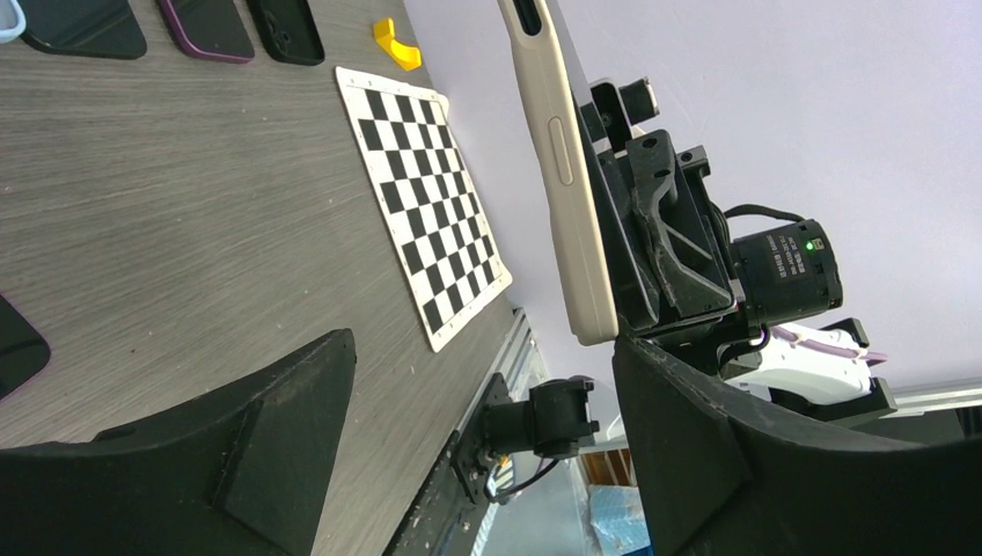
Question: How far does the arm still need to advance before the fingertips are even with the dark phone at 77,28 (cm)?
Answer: Around 21.5 centimetres to go.

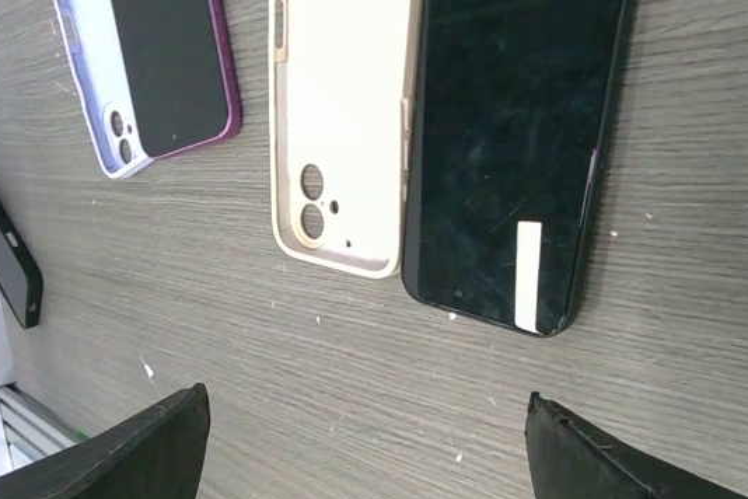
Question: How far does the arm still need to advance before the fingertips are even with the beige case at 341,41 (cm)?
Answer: Around 16.3 centimetres to go.

